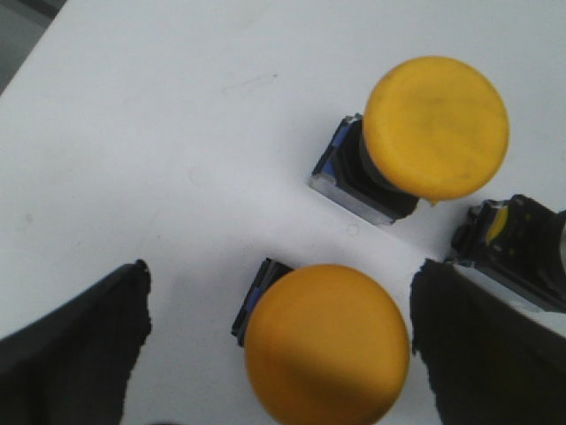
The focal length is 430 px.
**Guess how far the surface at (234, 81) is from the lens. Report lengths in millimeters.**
185 mm

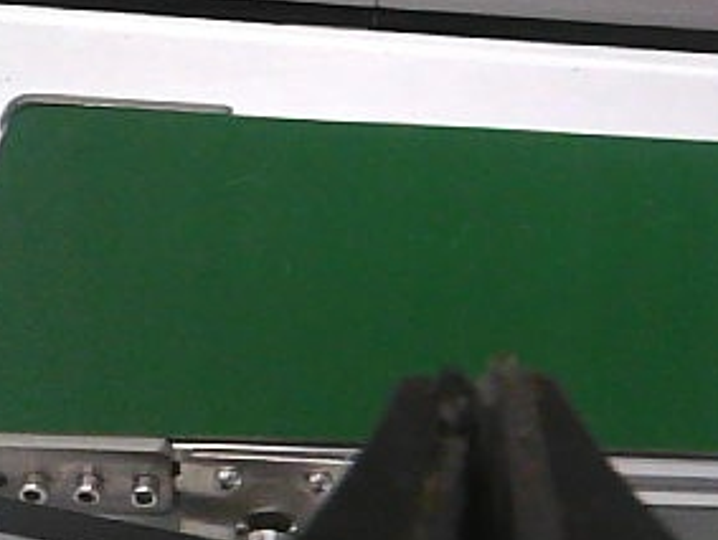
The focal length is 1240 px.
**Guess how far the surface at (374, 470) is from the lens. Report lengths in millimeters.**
99 mm

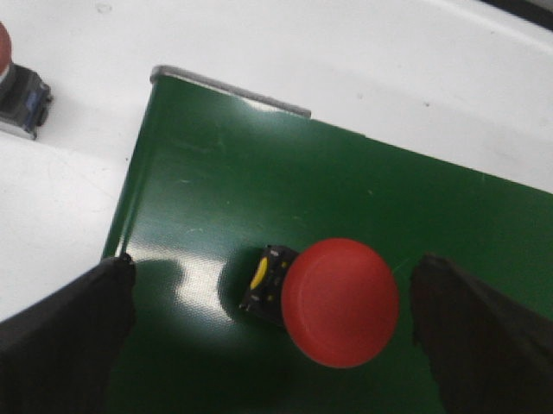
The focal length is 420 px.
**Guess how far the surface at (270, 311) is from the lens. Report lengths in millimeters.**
176 mm

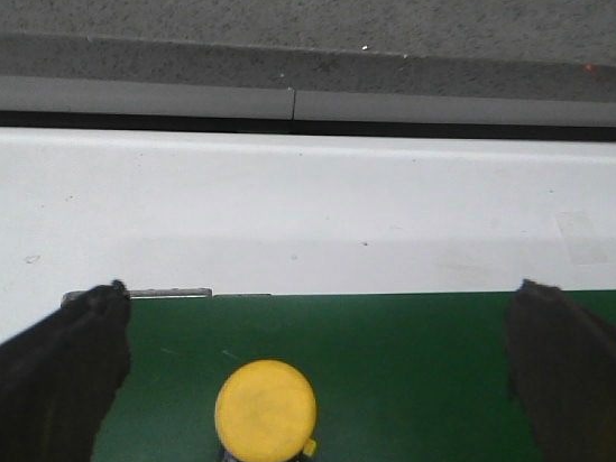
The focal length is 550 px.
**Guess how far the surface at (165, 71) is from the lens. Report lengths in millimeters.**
393 mm

